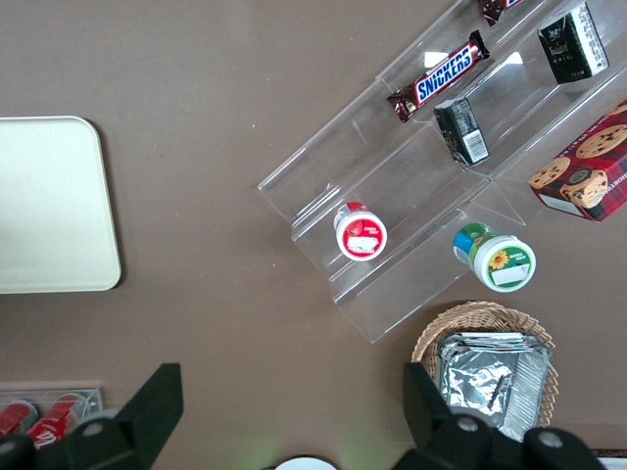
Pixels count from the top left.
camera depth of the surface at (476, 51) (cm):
44.9
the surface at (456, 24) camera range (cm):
51.8
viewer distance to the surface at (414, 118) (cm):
53.3
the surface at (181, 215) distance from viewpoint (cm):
58.3
